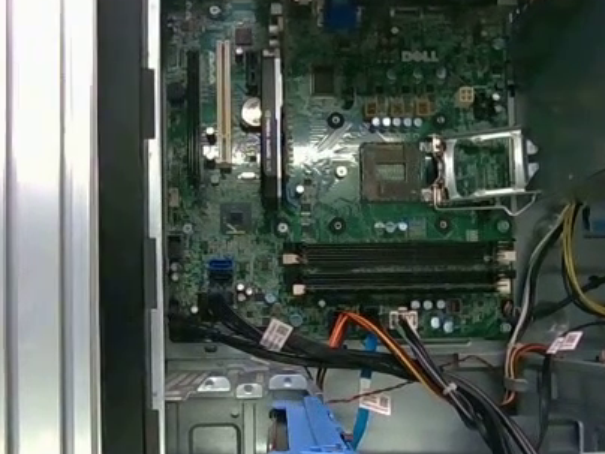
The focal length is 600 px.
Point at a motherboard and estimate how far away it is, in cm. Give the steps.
Location: (363, 204)
Endpoints: (334, 314), (345, 12)
Apparent size = √((345 − 334)² + (314 − 12)²) = 302 px
Actual size ≈ 21.5 cm
Distance = focal length × actual size ÷ apparent size = 600 × 21.5 ÷ 302 = 42.7 cm
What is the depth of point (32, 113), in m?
0.436
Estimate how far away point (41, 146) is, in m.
0.435
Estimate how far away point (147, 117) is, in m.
0.266
